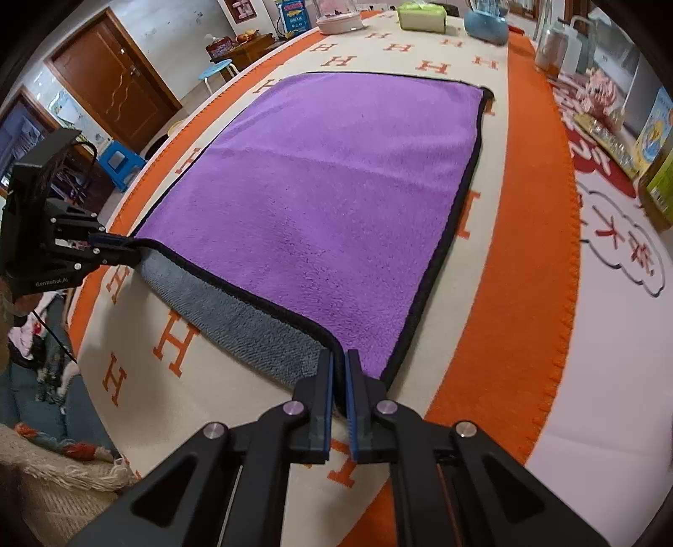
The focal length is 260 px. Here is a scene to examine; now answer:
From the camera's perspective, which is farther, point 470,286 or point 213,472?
point 470,286

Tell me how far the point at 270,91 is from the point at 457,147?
0.268m

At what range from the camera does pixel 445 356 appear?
0.135 m

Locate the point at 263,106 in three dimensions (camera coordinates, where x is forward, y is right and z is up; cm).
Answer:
(26.0, -9.5, 23.4)

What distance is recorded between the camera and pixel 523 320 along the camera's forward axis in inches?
5.12

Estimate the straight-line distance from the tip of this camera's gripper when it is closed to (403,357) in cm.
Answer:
3.6

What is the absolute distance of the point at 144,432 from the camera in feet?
0.514

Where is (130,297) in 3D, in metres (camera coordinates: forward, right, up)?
(0.209, -0.220, -0.009)

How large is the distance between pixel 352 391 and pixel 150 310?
211 millimetres

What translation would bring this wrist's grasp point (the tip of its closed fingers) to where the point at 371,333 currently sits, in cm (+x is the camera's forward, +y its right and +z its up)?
(1.5, 1.8, 1.1)

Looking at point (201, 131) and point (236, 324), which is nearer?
point (236, 324)

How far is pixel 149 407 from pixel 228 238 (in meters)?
0.167

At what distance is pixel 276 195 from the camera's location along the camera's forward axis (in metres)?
0.195

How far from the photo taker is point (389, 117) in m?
0.202

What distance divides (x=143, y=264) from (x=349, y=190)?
0.692ft

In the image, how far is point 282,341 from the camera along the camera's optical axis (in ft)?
0.472

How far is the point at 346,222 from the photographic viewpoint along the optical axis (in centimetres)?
17.2

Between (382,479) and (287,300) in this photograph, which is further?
(287,300)

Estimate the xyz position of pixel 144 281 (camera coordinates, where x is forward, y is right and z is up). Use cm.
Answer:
(21.0, -19.8, 0.8)

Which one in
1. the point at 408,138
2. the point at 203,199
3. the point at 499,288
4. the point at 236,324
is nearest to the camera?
the point at 499,288

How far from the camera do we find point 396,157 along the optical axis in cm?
18.3

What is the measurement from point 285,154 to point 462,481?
9.94 inches

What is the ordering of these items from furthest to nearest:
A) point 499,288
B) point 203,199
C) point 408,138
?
1. point 203,199
2. point 408,138
3. point 499,288

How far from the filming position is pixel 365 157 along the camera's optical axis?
0.619 ft

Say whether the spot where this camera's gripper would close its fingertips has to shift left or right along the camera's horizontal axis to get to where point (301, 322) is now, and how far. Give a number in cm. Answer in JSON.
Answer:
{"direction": "left", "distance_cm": 2.1}

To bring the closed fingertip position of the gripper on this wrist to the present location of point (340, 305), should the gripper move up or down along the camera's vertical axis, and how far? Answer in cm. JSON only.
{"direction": "up", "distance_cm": 2.7}
